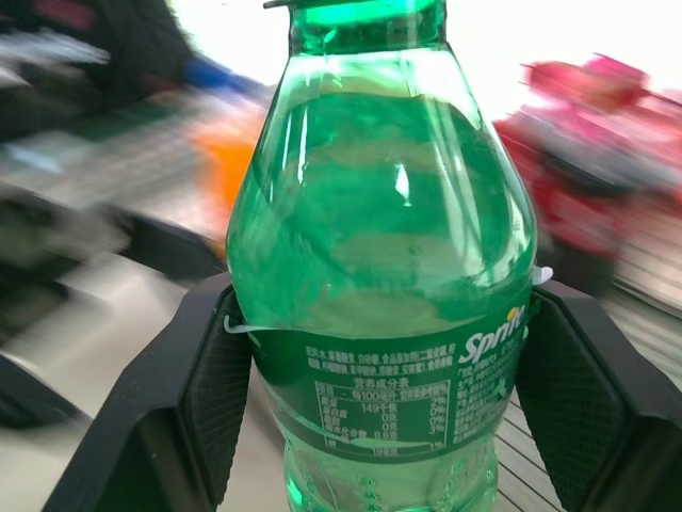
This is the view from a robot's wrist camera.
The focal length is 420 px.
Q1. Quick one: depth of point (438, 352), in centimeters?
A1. Roughly 6.3 centimeters from the viewpoint.

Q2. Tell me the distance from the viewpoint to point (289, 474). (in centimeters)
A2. Approximately 9.9 centimeters.

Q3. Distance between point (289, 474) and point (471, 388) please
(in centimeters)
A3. Roughly 5.3 centimeters.

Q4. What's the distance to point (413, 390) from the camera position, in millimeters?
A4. Roughly 66 millimeters from the viewpoint.

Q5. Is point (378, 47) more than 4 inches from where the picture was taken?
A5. no

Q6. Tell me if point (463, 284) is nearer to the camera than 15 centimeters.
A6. yes

